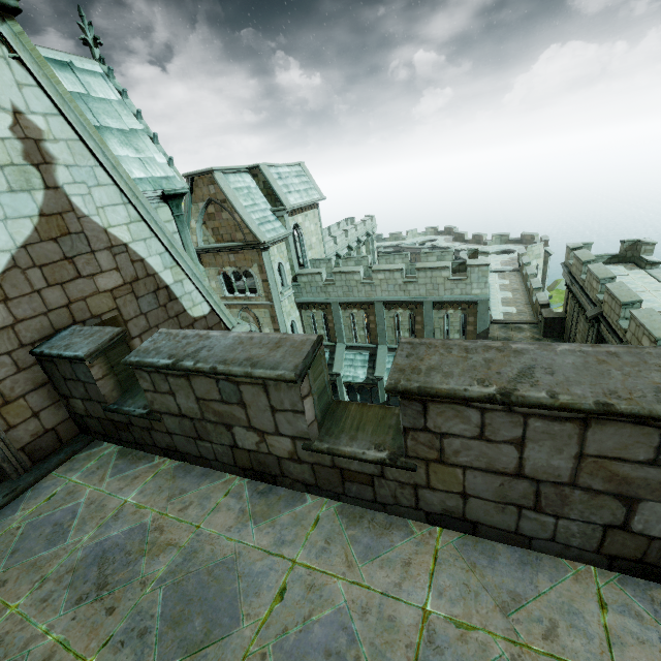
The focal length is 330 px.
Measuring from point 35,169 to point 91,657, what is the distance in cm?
591

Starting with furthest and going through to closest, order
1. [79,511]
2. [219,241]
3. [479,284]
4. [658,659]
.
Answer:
1. [219,241]
2. [479,284]
3. [79,511]
4. [658,659]

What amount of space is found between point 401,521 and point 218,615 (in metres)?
1.81

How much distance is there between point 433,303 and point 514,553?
1897cm

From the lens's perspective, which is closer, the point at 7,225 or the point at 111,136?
the point at 7,225

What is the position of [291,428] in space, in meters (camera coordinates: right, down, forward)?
(-0.40, 1.00, 3.38)

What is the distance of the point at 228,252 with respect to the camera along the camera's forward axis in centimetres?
2222

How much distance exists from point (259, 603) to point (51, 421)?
440 centimetres

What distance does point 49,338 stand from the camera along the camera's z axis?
5.02 metres

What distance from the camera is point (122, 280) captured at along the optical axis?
6027mm

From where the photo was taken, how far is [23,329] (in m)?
4.73

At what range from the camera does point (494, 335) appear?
78.0 feet

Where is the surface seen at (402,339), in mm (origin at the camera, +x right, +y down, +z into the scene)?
(676, 83, 3111)

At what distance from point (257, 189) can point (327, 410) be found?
72.2 feet

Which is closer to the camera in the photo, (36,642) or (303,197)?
(36,642)

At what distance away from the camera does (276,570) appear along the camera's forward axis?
307 centimetres

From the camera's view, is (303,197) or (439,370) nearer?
(439,370)

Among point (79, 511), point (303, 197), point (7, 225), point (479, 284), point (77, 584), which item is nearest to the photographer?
point (77, 584)

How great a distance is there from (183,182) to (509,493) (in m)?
8.70

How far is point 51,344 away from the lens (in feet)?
15.8

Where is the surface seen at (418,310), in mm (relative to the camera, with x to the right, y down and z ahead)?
(5774, -1317, 21609)

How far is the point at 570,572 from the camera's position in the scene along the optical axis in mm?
2703

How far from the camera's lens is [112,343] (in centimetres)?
463
